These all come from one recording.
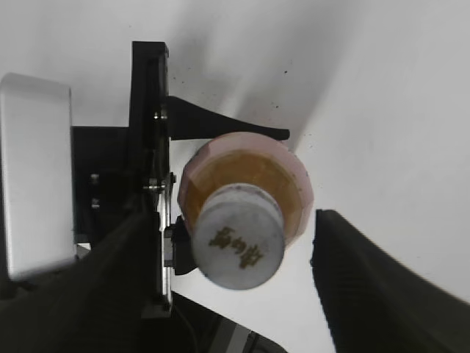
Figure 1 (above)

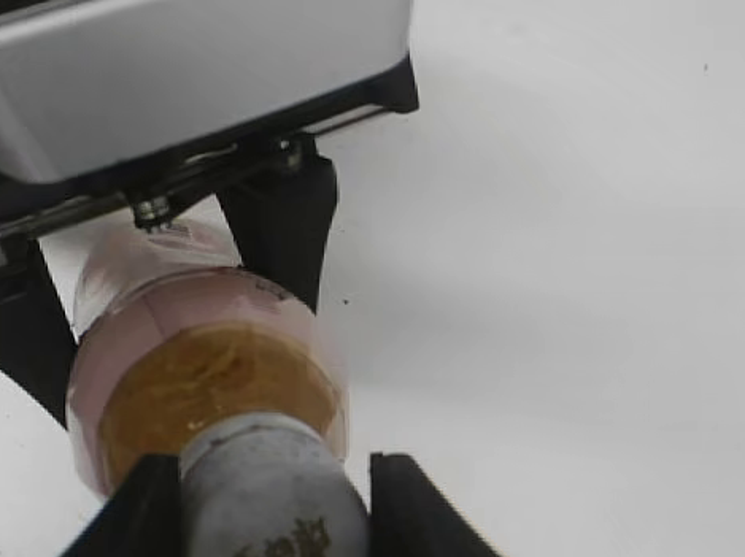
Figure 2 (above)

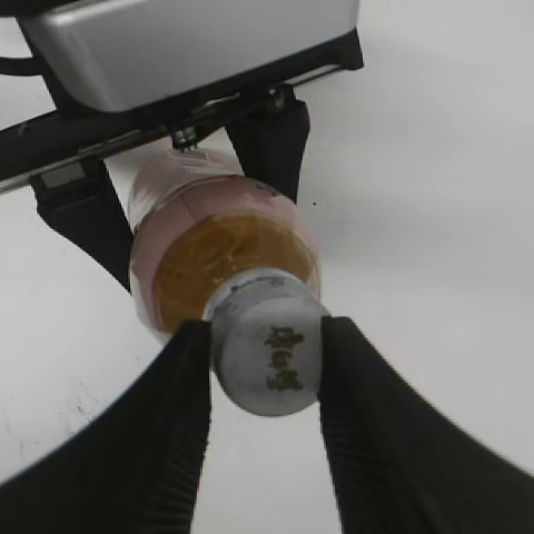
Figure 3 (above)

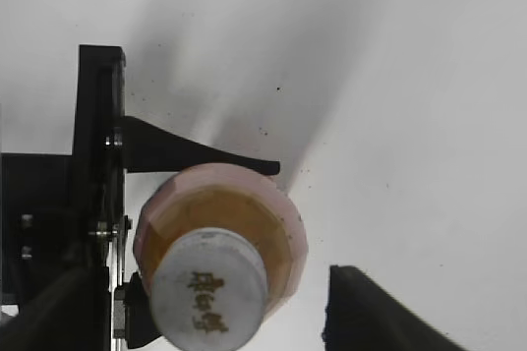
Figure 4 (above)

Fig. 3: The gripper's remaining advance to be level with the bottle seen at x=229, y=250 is 27 mm.
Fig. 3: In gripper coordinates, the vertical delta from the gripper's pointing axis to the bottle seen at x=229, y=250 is 14 mm up.
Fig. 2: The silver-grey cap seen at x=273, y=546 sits 18 mm from the gripper's fingertips.
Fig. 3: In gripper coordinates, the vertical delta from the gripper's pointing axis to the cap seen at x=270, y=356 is 8 mm up.
